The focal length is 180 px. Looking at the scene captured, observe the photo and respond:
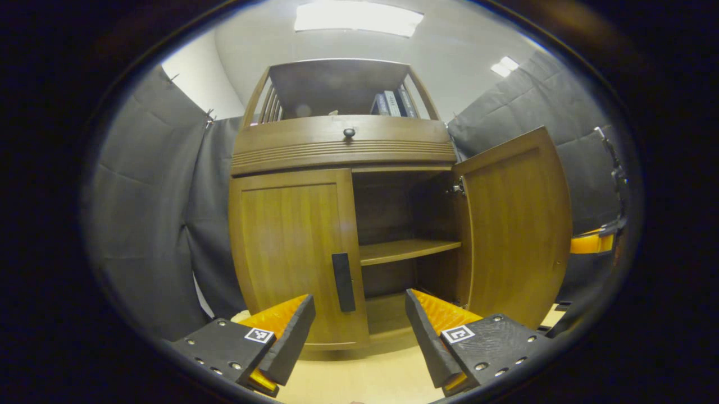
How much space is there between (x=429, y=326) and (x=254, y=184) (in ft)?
1.355

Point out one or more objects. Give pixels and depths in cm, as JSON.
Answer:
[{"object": "shelf", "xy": [407, 251], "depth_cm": 44.6}, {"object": "wooden shoe cabinet", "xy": [342, 148], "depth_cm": 39.8}]

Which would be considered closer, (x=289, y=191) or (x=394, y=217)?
(x=289, y=191)

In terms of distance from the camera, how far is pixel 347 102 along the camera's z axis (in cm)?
82.0

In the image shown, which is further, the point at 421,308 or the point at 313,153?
the point at 313,153

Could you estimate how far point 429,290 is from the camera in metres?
0.616

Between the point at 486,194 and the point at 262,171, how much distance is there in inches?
20.12

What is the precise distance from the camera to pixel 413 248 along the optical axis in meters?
0.471

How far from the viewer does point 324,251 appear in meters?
0.359

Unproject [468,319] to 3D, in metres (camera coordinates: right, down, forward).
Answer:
(0.074, 0.088, 0.080)

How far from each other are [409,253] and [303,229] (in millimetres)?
258

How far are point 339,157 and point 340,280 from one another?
0.979 feet

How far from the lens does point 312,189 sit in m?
0.373

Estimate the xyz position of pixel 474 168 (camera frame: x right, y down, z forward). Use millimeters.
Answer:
(269, -97, 349)

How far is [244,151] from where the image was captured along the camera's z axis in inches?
14.45

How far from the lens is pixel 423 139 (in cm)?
43.3

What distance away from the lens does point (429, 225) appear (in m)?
0.612

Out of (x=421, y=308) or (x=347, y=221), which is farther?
(x=347, y=221)
